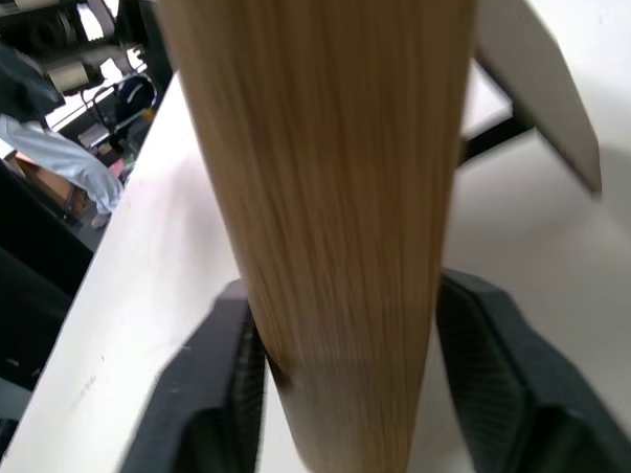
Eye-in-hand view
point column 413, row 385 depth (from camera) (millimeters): 78
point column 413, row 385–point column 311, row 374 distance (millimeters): 20
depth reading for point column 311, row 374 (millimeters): 75
